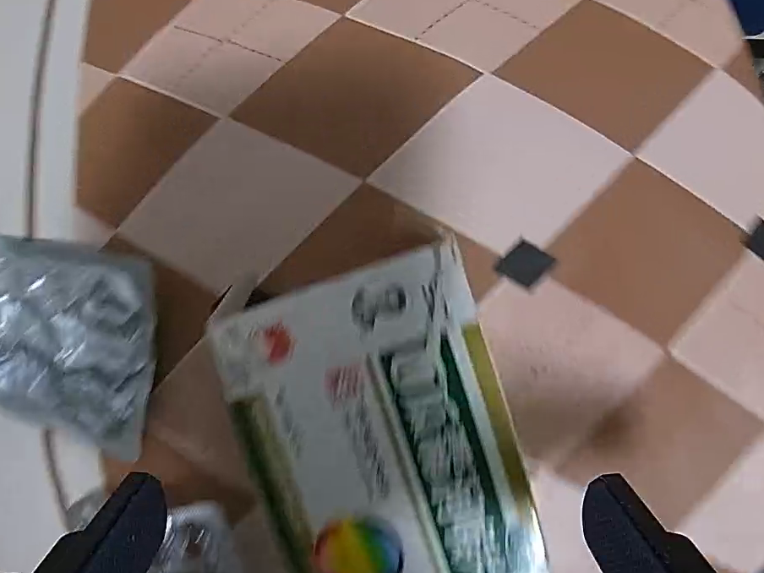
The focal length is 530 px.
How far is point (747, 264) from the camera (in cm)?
13.3
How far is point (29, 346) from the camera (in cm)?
15.4
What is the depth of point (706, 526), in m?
0.13
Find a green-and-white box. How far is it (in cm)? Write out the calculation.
Pixel: (360, 384)
Endpoints: (262, 490), (508, 414)
Apparent size = sqrt((508 - 262)^2 + (490 - 414)^2) = 257 px
True size ≈ 7.4 cm
Distance from the camera = focal length * true size / apparent size = 530 * 7.4 / 257 = 15.3 cm
